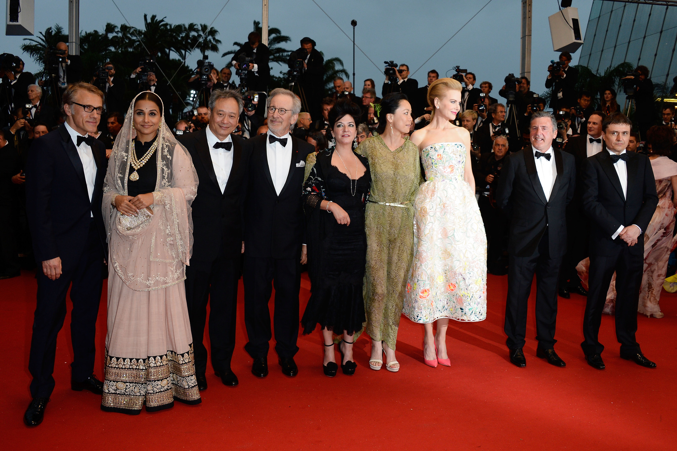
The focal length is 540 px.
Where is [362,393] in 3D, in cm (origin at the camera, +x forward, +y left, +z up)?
(324, -15, -102)

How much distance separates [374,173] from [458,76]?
5658 mm

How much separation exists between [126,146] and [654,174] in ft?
13.8

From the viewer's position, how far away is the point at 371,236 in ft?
11.7

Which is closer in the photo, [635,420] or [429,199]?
[635,420]

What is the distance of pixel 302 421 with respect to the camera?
2.85 meters

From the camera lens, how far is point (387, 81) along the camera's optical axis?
9.37 metres

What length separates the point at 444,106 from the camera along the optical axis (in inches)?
143

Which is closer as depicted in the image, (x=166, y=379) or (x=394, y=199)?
(x=166, y=379)

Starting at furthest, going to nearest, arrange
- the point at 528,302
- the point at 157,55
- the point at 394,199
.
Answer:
the point at 157,55, the point at 528,302, the point at 394,199

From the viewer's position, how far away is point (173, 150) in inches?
117

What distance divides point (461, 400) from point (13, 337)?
3.43 m

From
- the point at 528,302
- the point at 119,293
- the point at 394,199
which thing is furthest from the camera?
the point at 528,302

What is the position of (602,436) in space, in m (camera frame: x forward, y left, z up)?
(2.75, -1.35, -1.08)

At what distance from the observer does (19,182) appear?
21.2 feet

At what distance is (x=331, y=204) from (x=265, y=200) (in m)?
0.42

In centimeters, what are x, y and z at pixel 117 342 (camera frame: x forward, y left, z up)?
(283, 117, -62)

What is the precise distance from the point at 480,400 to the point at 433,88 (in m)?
2.07

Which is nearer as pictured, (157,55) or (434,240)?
(434,240)

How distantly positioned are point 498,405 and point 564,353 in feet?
3.86

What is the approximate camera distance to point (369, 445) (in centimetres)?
260

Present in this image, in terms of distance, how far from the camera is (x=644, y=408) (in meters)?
3.07

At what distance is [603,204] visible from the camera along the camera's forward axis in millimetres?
3801
